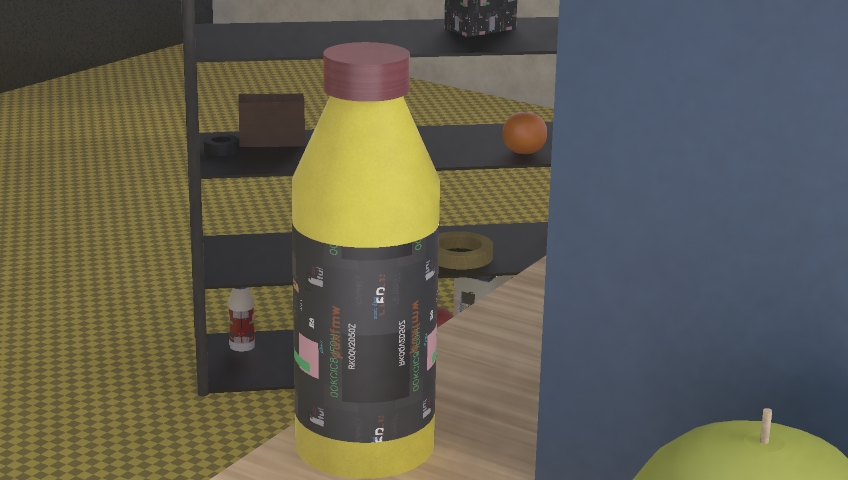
**Would you say the bottle seen at (x=365, y=273) is behind the surface at (x=68, y=221), depth-wise, from the camera's view? Answer yes or no.**
no

**what depth is the surface at (x=302, y=196) at
Give it in cm.**
The distance between the lens and the surface at (x=302, y=196) is 53.9 centimeters.

**What's the camera depth reading for the surface at (x=360, y=378), in cm?**
The depth of the surface at (x=360, y=378) is 55.2 centimeters.

**How distant is the surface at (x=723, y=206) from the bottle seen at (x=365, y=273), in cm?**
The distance separating the bottle seen at (x=365, y=273) and the surface at (x=723, y=206) is roughly 12.5 centimeters.

**How far do you reckon the surface at (x=713, y=110) is from the surface at (x=68, y=221), in cm?**
The distance separating the surface at (x=713, y=110) and the surface at (x=68, y=221) is roughly 293.0 centimeters.

**Looking at this photo, is the surface at (x=282, y=378) farther from the camera than the surface at (x=713, y=110)? Answer yes or no.**
yes

**Work out how far the surface at (x=302, y=196) is from the surface at (x=603, y=26). Give it in cm.**
A straight line from the surface at (x=302, y=196) to the surface at (x=603, y=26) would be 12.1 centimeters long.

**Let me know the depth of the surface at (x=723, y=206). Give it in cm.**
The surface at (x=723, y=206) lies at roughly 49.8 centimeters from the camera.

